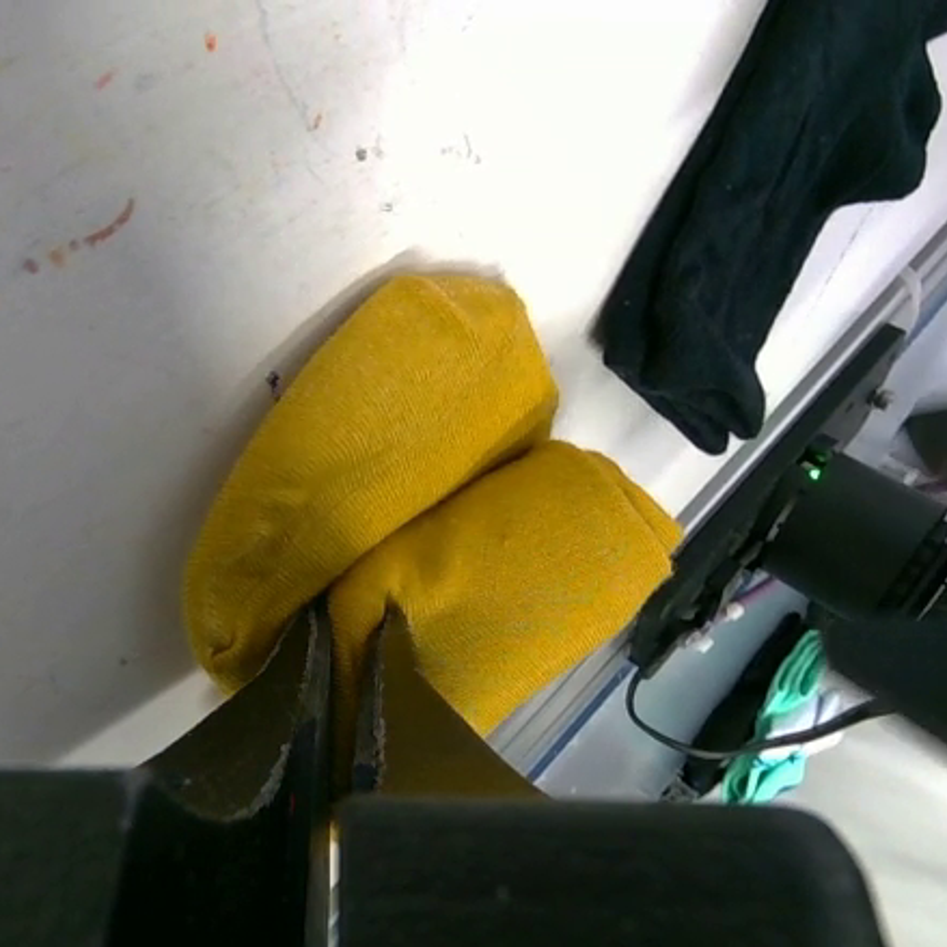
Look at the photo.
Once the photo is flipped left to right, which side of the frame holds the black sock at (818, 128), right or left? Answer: Left.
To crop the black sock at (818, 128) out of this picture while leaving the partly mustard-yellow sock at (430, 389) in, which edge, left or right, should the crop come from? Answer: Right.
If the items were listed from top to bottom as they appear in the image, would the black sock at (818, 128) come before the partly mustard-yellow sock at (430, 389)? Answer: Yes.
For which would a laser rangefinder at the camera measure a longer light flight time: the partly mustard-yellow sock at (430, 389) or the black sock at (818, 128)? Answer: The black sock.
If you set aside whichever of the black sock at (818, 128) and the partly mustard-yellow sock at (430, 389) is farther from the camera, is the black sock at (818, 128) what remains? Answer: No.
